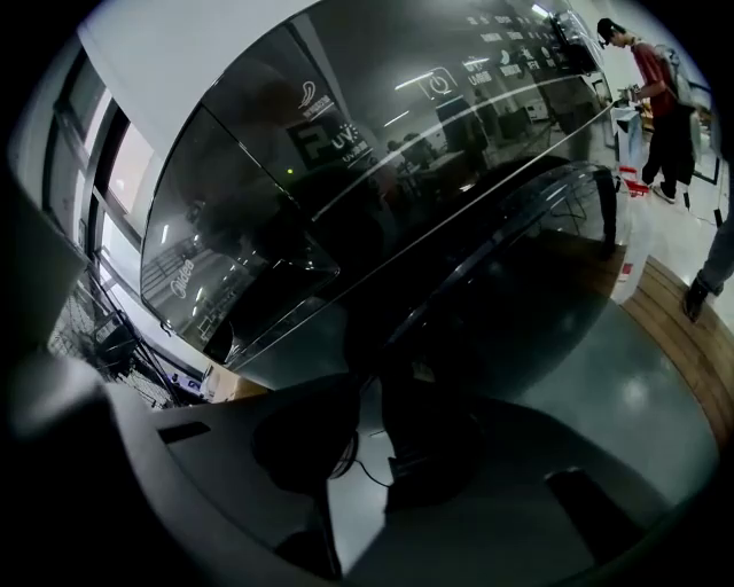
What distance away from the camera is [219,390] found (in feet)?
2.647

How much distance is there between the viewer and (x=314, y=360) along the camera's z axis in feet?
0.489
